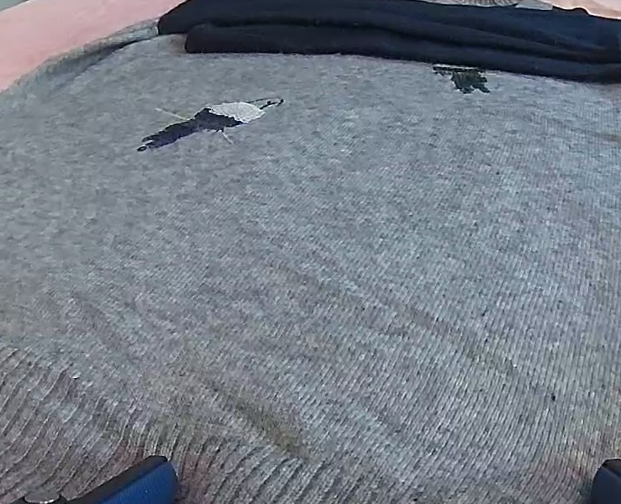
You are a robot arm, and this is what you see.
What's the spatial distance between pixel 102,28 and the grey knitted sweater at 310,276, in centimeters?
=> 44.7 cm
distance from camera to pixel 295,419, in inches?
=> 6.0 in.
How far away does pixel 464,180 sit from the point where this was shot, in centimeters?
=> About 24.8 cm from the camera.
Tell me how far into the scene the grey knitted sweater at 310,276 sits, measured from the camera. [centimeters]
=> About 20.1 cm.
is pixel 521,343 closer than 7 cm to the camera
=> nope
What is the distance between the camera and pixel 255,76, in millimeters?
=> Estimated at 372 mm.
